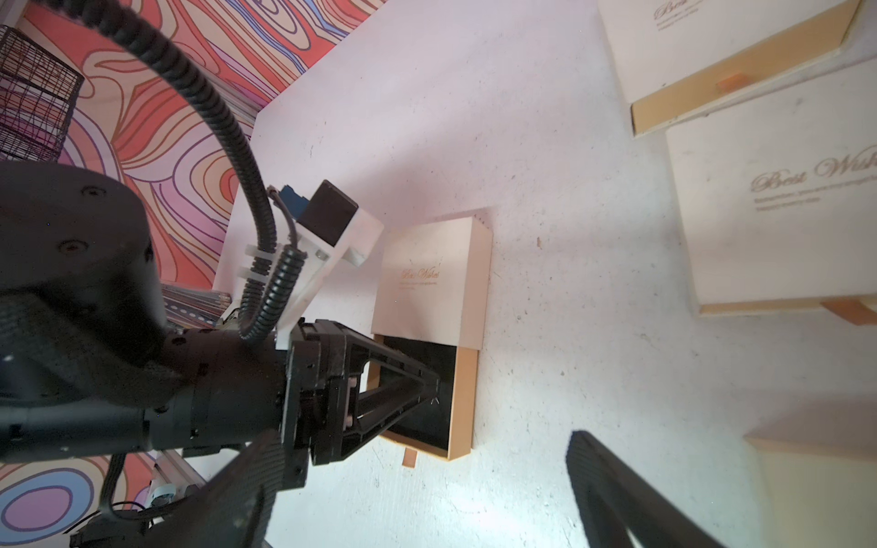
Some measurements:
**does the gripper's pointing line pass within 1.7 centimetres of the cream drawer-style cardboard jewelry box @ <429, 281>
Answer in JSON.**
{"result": false}

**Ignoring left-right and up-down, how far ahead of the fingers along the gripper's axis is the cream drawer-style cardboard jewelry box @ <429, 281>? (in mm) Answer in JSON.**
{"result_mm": 163}

